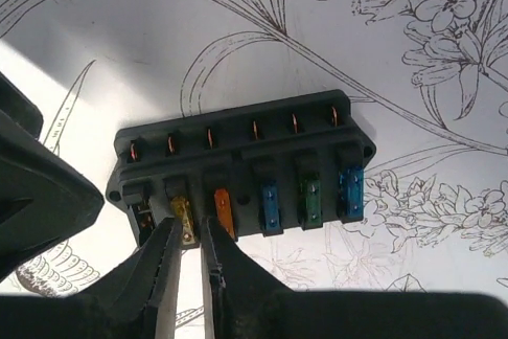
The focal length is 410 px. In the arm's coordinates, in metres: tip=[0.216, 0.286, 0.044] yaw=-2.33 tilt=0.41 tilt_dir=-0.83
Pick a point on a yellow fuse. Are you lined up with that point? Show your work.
Yellow fuse: pixel (180, 205)
Going straight down, the gripper lands at: (181, 216)
Gap right in the picture ≈ -0.001 m
Gap up in the picture ≈ 0.005 m
Picture right, in the arm's axes = (cos(yaw), sin(yaw)) = (cos(-2.33), sin(-2.33)) = (-0.688, -0.725)
Picture up, in the arm's axes = (-sin(yaw), cos(yaw)) = (0.725, -0.688)
Move = gap right × picture right + gap up × picture up = -0.001 × (-0.688, -0.725) + 0.005 × (0.725, -0.688) = (0.004, -0.003) m
New position = tip + move = (0.216, 0.286) + (0.004, -0.003) = (0.220, 0.283) m
Length of the move = √(0.004² + (-0.003)²) = 0.005 m
Lined up (within 0.02 m)? 0.005 < 0.02, so yes
